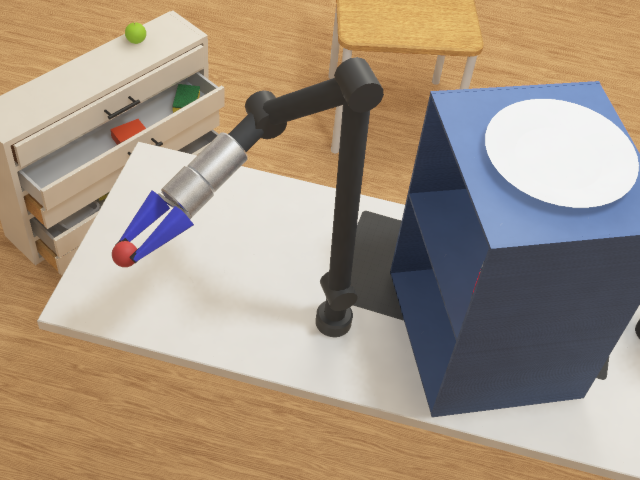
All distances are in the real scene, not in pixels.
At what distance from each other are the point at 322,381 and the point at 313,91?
1.888 feet

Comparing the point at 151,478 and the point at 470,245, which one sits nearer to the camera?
the point at 470,245

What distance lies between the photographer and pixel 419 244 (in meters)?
1.74

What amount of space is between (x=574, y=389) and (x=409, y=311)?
0.34 meters

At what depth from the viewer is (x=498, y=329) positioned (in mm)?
1406

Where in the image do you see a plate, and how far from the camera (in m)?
(561, 153), 1.366 m

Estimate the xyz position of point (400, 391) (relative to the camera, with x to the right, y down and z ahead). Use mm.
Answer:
(146, 275, 1629)

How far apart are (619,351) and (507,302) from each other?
490 millimetres

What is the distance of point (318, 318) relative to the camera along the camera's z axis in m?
1.68

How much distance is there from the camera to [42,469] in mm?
2215

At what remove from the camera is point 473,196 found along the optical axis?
129.9cm

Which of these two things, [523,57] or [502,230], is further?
[523,57]

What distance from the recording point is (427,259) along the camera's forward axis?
178.2 cm

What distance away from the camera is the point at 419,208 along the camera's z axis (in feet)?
5.23

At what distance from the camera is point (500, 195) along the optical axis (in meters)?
1.30

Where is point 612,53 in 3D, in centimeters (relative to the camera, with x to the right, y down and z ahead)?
(113.4, -72.3, 348.2)

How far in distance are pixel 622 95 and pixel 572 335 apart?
2106mm

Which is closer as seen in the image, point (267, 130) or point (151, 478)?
point (267, 130)
